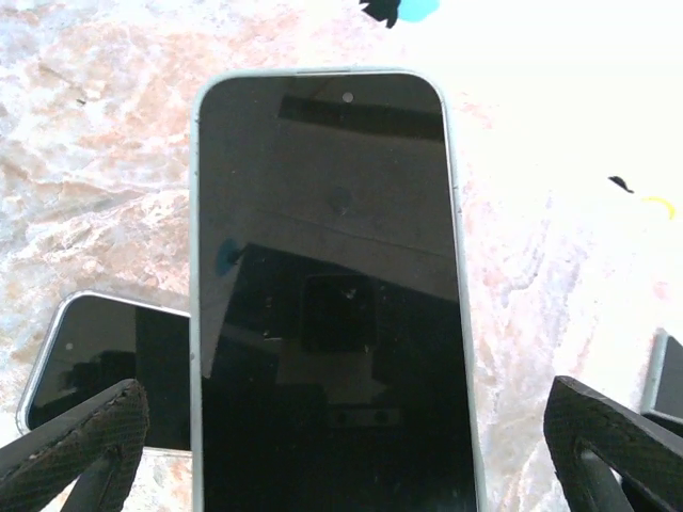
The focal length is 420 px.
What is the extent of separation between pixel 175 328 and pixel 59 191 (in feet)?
0.336

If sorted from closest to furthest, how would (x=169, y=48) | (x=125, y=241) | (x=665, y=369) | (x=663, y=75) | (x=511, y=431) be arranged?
(x=125, y=241), (x=169, y=48), (x=511, y=431), (x=663, y=75), (x=665, y=369)

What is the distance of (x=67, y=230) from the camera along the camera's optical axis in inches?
9.11

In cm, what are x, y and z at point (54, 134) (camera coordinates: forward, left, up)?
(24.2, 16.7, 7.2)

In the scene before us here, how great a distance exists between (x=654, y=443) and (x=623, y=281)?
0.483 meters

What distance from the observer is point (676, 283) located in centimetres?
51.6

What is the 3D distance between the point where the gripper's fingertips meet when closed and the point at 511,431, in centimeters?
29.5

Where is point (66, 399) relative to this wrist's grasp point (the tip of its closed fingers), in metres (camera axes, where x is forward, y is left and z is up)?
(0.104, 0.133, -0.035)

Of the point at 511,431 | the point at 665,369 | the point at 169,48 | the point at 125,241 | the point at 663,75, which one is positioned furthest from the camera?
the point at 665,369

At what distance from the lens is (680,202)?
0.557 m

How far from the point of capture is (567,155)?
48.3 centimetres

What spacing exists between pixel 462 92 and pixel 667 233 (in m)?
0.351

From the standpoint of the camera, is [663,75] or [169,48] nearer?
[169,48]

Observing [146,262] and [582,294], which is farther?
[582,294]

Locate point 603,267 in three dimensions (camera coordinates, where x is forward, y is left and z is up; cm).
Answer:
(45.4, -28.8, -1.0)

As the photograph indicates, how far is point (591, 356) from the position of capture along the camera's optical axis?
0.405 meters

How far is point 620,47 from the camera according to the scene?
388 mm

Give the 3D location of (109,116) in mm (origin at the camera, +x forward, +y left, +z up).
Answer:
(259, 144, 88)

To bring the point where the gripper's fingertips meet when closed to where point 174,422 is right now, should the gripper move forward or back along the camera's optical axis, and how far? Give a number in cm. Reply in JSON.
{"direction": "forward", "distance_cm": 12.3}

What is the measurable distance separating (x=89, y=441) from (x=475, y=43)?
1.499 ft

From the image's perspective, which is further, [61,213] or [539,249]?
[539,249]

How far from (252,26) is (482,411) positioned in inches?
13.92

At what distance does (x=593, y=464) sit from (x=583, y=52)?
17.30 inches

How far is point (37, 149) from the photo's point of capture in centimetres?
23.5

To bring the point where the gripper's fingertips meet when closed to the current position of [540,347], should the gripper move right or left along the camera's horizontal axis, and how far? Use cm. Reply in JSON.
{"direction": "right", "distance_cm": 17.9}

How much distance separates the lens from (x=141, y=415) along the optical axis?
0.310ft

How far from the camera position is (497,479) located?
31.6cm
